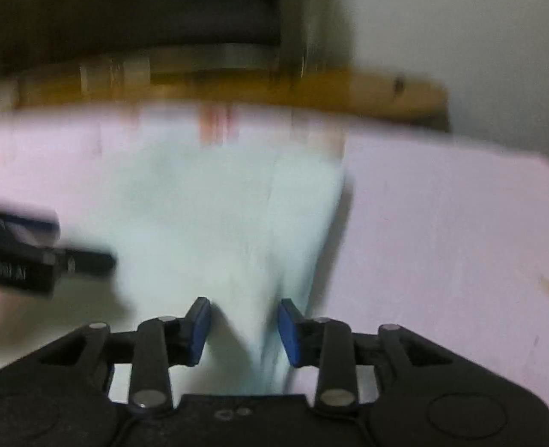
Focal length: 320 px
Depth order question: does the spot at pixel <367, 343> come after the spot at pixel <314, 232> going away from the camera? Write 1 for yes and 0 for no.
0
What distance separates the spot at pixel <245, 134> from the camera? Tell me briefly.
Depth: 14.3 inches.
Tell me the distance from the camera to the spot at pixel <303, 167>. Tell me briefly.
Close to 8.6 inches.
